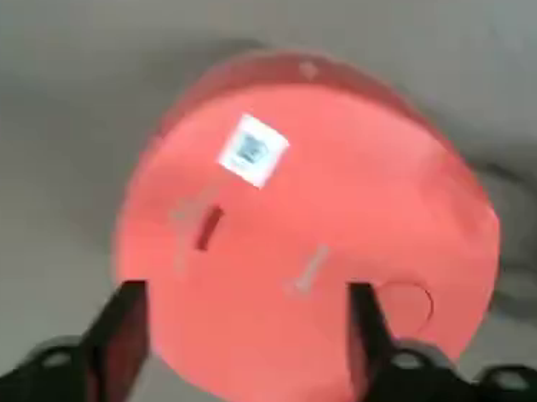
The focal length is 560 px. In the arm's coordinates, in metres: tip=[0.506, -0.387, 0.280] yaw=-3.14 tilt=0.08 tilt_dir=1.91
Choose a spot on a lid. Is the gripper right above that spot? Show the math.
Lid: pixel (291, 219)
Spot straight below the gripper: (258, 192)
Error right in the image ≈ 0.015 m
Error up in the image ≈ -0.014 m
Image right, in the arm's axes = (cos(yaw), sin(yaw)) = (cos(-3.14), sin(-3.14)) = (-1.000, -0.002)
Image up, in the arm's axes = (-sin(yaw), cos(yaw)) = (0.002, -1.000)
Move = error right × image right + error up × image up = 0.015 × (-1.000, -0.002) + (-0.014) × (0.002, -1.000) = (-0.015, 0.014) m
Goal = tip + move = (0.506, -0.387) + (-0.015, 0.014) = (0.491, -0.373) m
Distance to move = √((-0.015)² + 0.014²) = 0.021 m
Lined up (within 0.02 m)? 0.021 ≥ 0.02, so no
